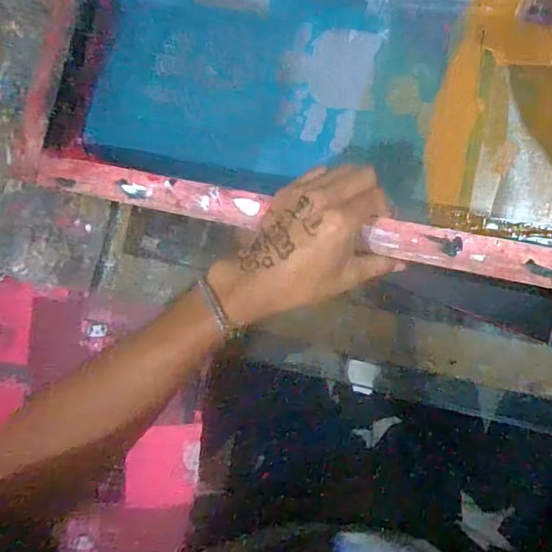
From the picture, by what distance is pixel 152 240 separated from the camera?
0.47 m

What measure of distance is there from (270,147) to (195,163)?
7.6 cm

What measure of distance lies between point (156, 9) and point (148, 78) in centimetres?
7.1

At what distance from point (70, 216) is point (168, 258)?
104mm

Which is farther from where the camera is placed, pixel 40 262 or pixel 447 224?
pixel 40 262

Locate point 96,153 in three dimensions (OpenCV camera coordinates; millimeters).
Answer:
(-167, -120, 459)

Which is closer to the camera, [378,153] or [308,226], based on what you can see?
[308,226]

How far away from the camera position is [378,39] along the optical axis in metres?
0.40

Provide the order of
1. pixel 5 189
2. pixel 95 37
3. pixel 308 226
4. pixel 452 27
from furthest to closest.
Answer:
pixel 5 189 → pixel 95 37 → pixel 452 27 → pixel 308 226

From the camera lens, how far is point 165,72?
1.488ft

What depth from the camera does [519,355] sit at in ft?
1.30

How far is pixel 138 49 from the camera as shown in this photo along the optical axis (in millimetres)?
451

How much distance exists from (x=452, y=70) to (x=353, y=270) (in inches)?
8.08

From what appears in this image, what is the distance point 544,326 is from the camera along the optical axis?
0.38 m

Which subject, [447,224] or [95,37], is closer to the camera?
[447,224]

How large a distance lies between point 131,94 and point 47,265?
18.1cm

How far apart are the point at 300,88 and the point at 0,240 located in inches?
12.76

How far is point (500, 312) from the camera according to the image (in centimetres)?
40.0

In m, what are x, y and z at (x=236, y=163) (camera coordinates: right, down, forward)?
(-0.036, -0.110, 0.448)

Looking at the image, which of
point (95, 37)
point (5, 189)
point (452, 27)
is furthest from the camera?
point (5, 189)

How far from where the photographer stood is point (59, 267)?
1.593 ft

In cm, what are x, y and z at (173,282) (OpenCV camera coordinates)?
(-9.3, 0.0, 46.9)

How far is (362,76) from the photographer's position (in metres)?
0.40
